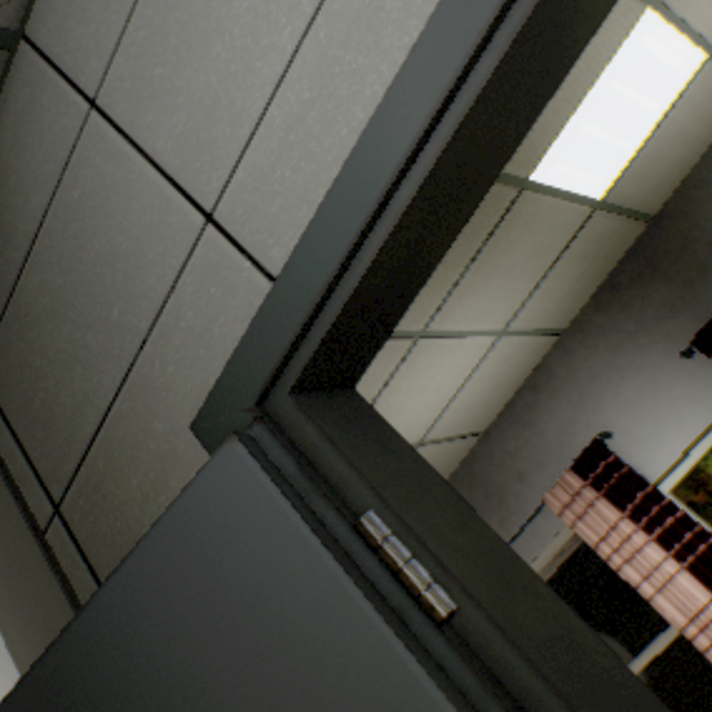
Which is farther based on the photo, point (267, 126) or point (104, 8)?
point (104, 8)

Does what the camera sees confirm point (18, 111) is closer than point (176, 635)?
No

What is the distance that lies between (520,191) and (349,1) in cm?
321

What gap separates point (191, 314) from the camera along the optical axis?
1.55 meters

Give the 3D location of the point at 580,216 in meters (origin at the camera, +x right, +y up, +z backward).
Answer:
(1.29, 0.87, -5.13)

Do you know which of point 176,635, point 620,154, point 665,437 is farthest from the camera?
point 665,437

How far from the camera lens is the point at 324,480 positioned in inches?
54.0

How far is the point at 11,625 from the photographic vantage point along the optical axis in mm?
1900

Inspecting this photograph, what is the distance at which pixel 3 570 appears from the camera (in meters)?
1.92

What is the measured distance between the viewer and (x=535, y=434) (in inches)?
258

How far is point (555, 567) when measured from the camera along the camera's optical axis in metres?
6.70

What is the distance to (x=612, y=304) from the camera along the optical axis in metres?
6.19

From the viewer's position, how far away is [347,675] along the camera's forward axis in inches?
47.4

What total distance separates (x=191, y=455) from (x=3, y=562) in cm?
73

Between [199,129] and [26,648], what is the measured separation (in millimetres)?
1279

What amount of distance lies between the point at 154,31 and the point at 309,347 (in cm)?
78

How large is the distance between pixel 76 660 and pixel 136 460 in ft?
1.34

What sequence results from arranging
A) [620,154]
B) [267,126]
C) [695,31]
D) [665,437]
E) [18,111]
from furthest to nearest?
[665,437] > [620,154] > [695,31] > [18,111] > [267,126]

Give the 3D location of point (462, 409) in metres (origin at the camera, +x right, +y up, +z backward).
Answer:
(0.69, -0.35, -6.08)

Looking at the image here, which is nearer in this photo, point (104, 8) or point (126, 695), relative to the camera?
point (126, 695)

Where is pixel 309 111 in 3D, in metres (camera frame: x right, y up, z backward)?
(-0.09, 0.43, -1.37)

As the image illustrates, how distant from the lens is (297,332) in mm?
1372

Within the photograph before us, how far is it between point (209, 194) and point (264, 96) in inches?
8.6
